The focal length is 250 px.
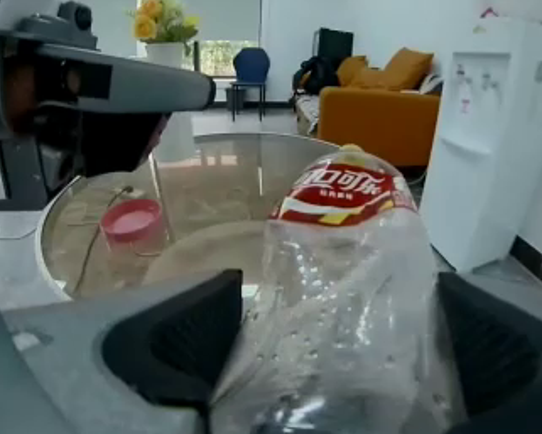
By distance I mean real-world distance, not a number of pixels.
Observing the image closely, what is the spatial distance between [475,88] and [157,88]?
0.844 m

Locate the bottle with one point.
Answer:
(338,321)

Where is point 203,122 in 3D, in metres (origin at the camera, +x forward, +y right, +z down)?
(2.935, -0.839, -1.076)

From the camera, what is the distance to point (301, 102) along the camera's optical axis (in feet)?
6.130

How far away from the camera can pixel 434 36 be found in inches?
38.67

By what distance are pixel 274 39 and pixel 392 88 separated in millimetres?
2498

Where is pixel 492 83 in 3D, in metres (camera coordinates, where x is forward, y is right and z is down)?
(0.463, 0.607, -0.345)

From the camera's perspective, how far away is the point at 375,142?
46.02 inches

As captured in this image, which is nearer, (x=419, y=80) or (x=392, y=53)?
(x=419, y=80)

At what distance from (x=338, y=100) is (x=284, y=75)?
257.3 cm

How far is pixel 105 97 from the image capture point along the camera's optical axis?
12.8 cm

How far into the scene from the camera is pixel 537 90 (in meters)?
0.394

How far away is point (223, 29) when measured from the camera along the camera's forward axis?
2.968m

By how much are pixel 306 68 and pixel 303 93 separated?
238 mm

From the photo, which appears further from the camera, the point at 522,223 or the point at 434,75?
the point at 434,75

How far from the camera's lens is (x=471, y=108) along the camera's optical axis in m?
0.577

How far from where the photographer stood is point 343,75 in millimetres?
2125

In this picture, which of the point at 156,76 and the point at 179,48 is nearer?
the point at 156,76
